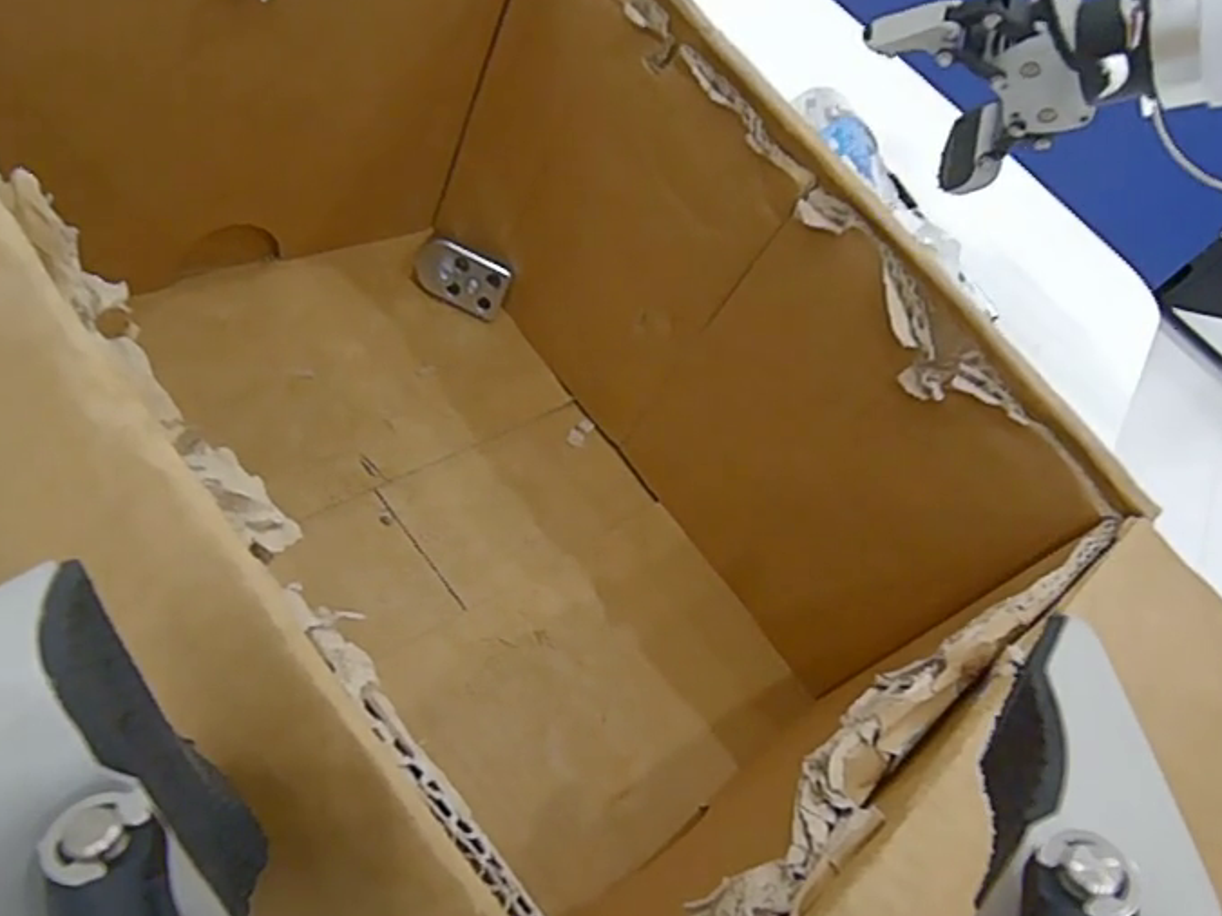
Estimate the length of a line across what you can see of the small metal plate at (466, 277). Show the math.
Actual span ~ 4.6 cm
Opposite edges: (417, 257), (506, 298)
Span in pixels = sqrt((506 - 417)**2 + (298 - 257)**2) = 98 px
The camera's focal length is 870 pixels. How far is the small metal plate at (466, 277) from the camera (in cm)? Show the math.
Depth = focal length * actual span / span in pixels = 870 * 4.6 / 98 = 40.8 cm
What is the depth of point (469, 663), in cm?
32.7
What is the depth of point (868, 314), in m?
0.317
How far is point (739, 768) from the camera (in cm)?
35.0
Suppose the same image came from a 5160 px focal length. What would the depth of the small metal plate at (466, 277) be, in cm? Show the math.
Depth = focal length * actual span / span in pixels = 5160 * 4.6 / 98 = 242.2 cm
